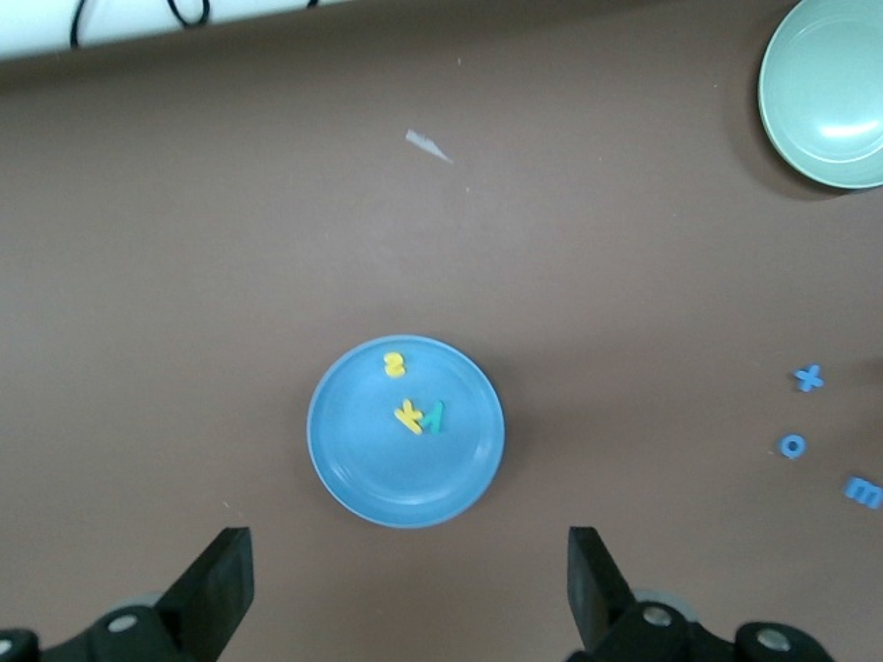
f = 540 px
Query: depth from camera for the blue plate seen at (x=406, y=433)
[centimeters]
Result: Approximately 55.6 centimeters
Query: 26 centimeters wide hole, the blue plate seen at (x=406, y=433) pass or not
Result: Yes
